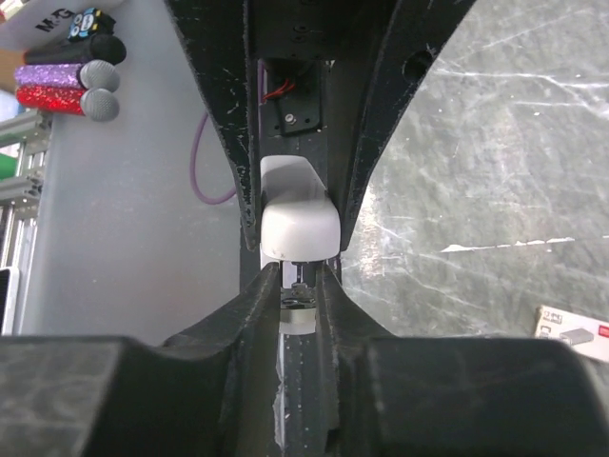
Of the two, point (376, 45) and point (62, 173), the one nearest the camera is point (376, 45).
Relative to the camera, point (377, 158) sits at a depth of 124 mm.
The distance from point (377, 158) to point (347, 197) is 18 mm.
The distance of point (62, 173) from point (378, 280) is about 540 mm.
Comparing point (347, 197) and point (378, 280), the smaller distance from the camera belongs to point (347, 197).
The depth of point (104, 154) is 571 mm.
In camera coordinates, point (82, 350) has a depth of 33 mm.
